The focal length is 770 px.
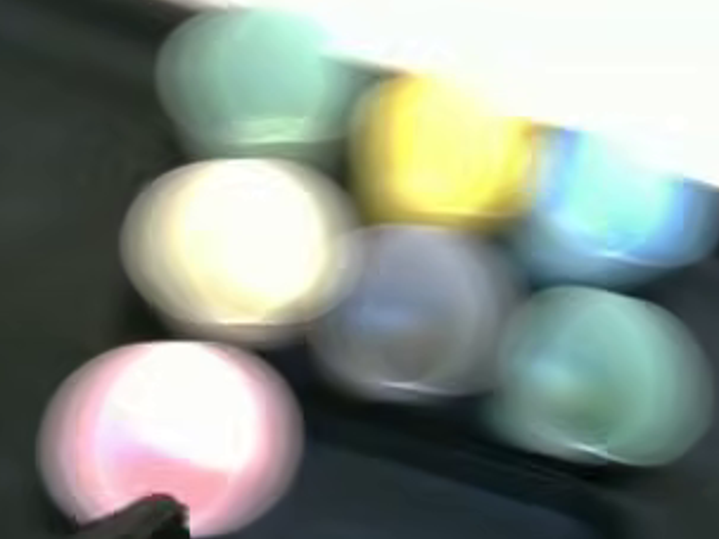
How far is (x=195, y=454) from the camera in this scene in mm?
304

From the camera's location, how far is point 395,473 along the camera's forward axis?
1.281 ft

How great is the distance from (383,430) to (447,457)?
3.6cm

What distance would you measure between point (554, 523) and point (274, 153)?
0.775 feet

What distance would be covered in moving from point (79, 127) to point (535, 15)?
25.2 centimetres

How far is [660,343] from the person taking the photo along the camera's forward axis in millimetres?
346

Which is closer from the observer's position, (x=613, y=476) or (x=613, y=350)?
(x=613, y=350)

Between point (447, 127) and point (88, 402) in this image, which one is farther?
point (447, 127)

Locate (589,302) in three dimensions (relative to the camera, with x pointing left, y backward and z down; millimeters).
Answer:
(-107, -349, 15)

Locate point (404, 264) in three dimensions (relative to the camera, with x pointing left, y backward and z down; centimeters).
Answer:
(-2.1, -33.9, -0.2)

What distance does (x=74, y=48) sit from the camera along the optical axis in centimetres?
45.5

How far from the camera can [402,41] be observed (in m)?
0.386

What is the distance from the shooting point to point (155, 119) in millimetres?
450

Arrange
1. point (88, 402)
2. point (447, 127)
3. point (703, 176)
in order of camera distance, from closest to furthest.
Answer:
point (88, 402) < point (447, 127) < point (703, 176)

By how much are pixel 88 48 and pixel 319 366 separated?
244 mm

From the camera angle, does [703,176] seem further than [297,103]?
Yes

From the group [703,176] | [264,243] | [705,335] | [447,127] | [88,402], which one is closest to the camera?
[88,402]

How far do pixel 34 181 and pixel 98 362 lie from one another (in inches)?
4.15

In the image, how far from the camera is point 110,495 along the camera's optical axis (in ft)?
0.985

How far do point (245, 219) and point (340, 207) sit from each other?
45 millimetres

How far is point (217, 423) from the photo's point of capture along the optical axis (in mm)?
307

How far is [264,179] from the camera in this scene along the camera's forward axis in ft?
1.157

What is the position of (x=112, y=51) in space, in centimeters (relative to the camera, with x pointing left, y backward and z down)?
(13.7, -45.5, -12.2)
